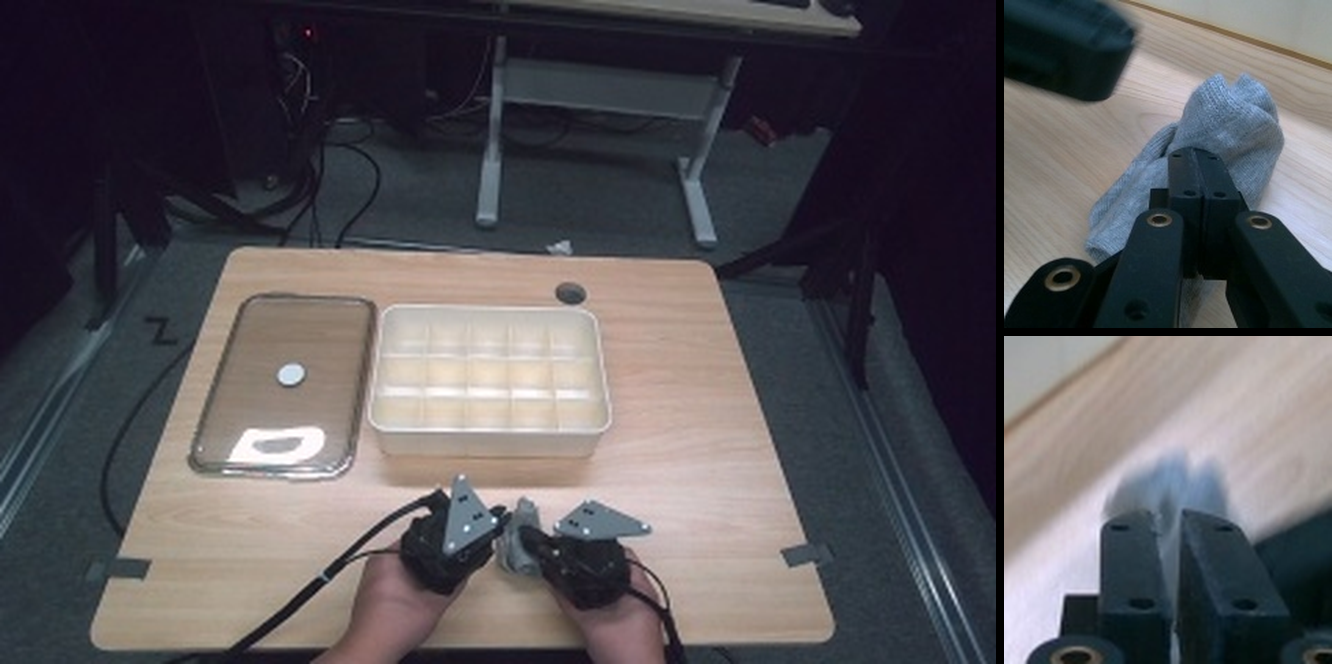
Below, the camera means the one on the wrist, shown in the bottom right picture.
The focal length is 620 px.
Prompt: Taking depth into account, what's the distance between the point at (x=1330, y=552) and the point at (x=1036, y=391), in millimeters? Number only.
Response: 127

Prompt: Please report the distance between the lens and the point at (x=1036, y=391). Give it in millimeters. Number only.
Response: 215

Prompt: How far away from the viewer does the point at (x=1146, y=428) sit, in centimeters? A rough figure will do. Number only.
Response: 22

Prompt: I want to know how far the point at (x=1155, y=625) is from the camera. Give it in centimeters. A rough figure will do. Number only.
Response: 7

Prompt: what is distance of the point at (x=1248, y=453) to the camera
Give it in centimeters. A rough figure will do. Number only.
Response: 21

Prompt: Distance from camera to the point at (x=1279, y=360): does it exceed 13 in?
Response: no

